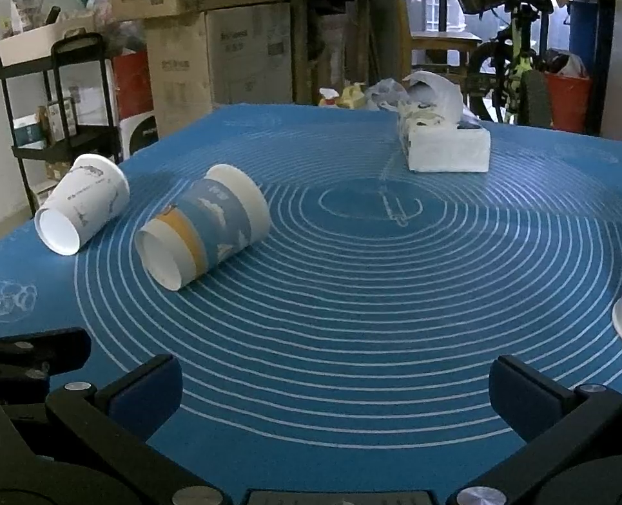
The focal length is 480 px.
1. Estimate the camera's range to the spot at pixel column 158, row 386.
~4.6 inches
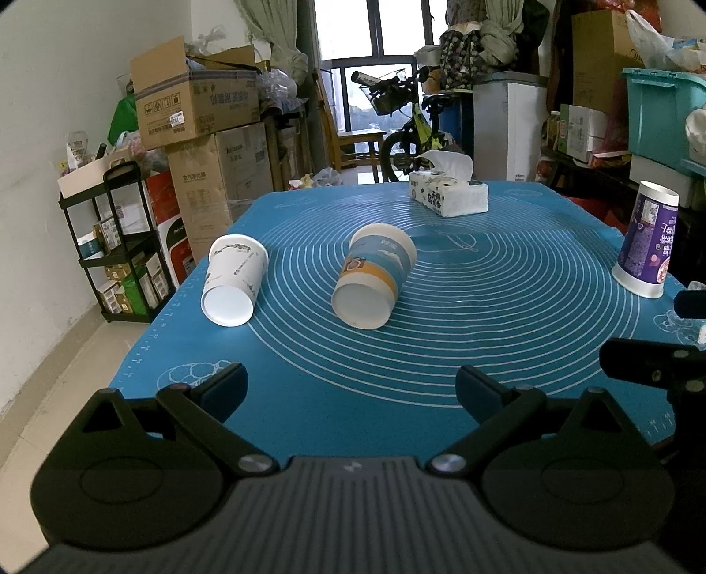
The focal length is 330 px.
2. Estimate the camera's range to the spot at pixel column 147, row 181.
~40.0 inches
